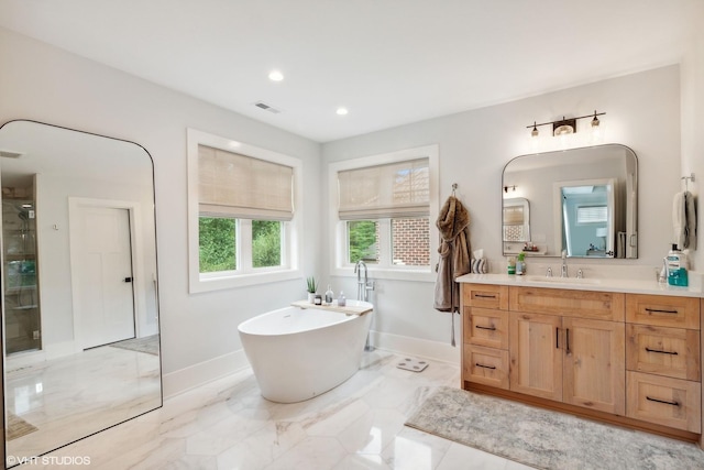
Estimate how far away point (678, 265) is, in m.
2.303
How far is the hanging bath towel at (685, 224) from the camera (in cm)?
226.6
